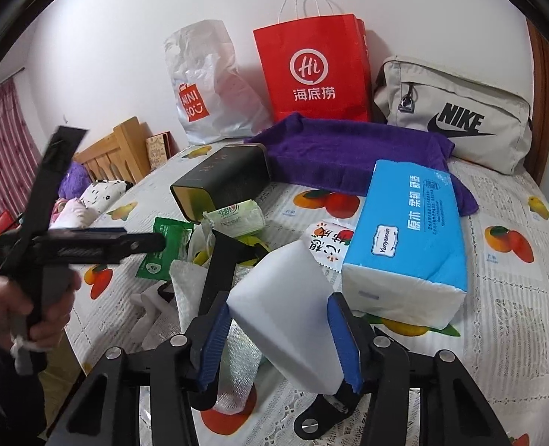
(1) Is the spot at (213, 216) at less than 11 cm from the camera?
Solution: No.
(2) Is the spot at (340, 228) nearer than 10 cm to the camera or not?
Solution: No.
(3) Range to the spot at (148, 77)?
Solution: 70.0 cm.
(4) How far away does the spot at (465, 320) sit from the point where this was shot?
Solution: 12.4 cm.
(5) Tell me if the spot at (179, 56) is farther away than the spot at (126, 85).
Solution: No.
